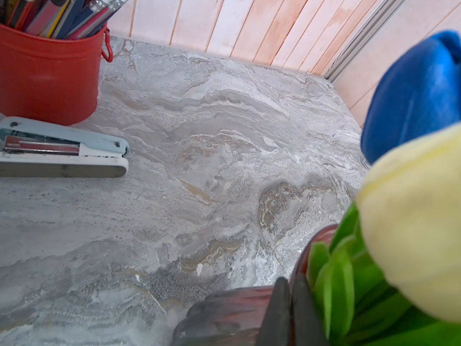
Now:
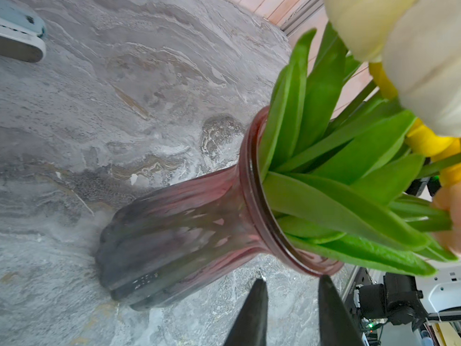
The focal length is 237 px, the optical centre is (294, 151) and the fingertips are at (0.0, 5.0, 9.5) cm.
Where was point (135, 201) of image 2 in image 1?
[200, 296]
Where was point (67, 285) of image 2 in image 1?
out of view
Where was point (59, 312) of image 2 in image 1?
out of view
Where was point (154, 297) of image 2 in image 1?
out of view
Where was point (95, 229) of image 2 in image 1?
[167, 329]
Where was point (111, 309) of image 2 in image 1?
out of view
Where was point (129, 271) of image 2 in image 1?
out of view
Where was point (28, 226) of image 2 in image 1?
[113, 335]
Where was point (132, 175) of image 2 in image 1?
[198, 265]
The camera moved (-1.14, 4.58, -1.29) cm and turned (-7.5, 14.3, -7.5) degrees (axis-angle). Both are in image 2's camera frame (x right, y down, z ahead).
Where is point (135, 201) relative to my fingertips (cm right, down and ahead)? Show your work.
In image 1: (200, 296)
Lens distortion: small, but non-square pixels can throw off triangulation
Estimated depth ≈ 24.4 cm
Right of the camera ≈ -16.4 cm
Down from the camera ≈ 4.7 cm
Offset = (right, down, depth) - fingertips = (-16.4, 4.7, 24.4) - (0.0, 5.0, 9.5) = (-16.4, -0.3, 14.9) cm
If I closed now, would that point be between the fingertips? no
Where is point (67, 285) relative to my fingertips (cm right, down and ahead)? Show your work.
In image 1: out of view, so can't triangulate
Estimated depth ≈ 19.7 cm
Right of the camera ≈ -18.9 cm
Down from the camera ≈ 10.4 cm
Offset = (right, down, depth) - fingertips = (-18.9, 10.4, 19.7) - (0.0, 5.0, 9.5) = (-18.9, 5.4, 10.2) cm
If I closed now, would that point be between the fingertips? no
